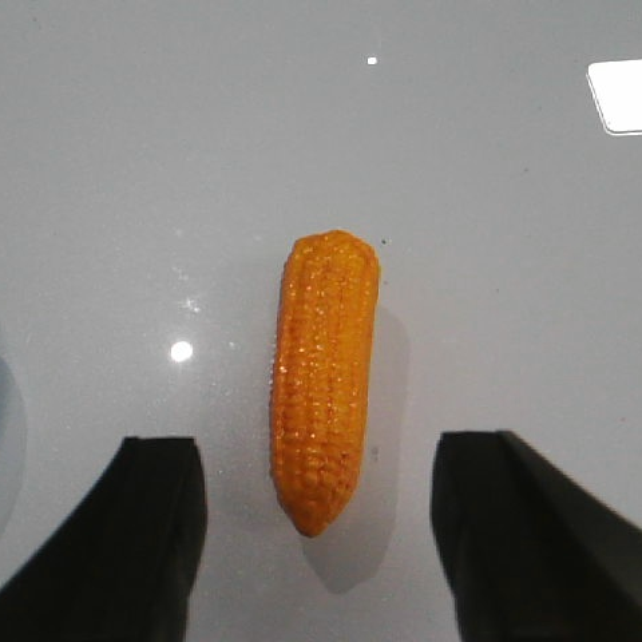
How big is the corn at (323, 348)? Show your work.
True size ≈ 13.5 cm
Opposite edges: (306, 535), (335, 230)
Size in the image = √((335 - 306)² + (535 - 230)²) = 306 px
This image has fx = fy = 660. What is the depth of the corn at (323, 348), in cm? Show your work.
Depth = focal length · true size / size in the image = 660 · 13.5 / 306 = 29.1 cm
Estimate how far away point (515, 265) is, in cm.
33.9
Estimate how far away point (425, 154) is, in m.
0.388
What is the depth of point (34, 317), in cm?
34.9
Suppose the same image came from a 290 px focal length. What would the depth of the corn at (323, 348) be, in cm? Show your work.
Depth = focal length · true size / size in the image = 290 · 13.5 / 306 = 12.8 cm
